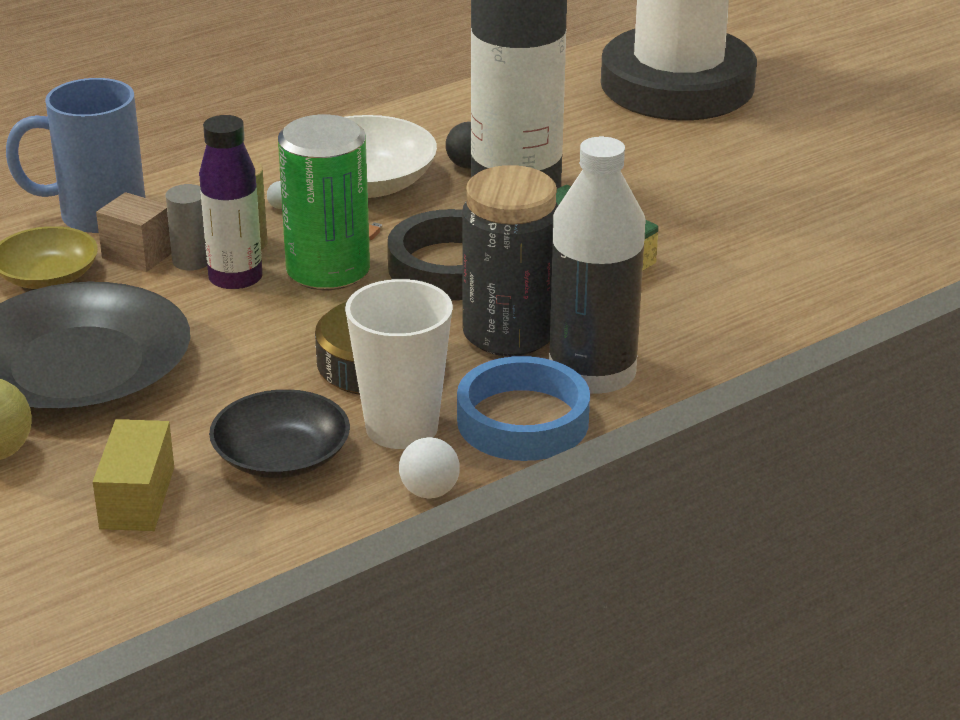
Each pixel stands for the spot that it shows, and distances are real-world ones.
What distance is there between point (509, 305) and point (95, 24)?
9.884ft

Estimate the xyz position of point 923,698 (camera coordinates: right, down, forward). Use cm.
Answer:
(29.2, 22.3, 123.3)

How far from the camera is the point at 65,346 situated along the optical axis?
1.38 meters

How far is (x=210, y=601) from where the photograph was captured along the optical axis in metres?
1.15

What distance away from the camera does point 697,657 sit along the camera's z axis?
1051mm

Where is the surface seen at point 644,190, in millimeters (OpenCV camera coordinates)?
(139, -143, 1587)

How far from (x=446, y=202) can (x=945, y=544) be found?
0.57 m

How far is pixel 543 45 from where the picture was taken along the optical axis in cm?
147.1

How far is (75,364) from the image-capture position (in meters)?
1.36

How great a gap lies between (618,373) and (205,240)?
345mm

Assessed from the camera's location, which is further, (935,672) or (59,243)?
(59,243)

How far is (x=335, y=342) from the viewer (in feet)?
4.35

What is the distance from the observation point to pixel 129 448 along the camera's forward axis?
1.22 metres

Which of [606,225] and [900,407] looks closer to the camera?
[900,407]

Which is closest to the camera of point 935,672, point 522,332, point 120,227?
point 935,672

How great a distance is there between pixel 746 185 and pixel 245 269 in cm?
44.1

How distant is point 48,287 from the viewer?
1413 millimetres

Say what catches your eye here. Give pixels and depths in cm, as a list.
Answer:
- can (324, 201): 140.3 cm
- bowl (46, 256): 148.4 cm
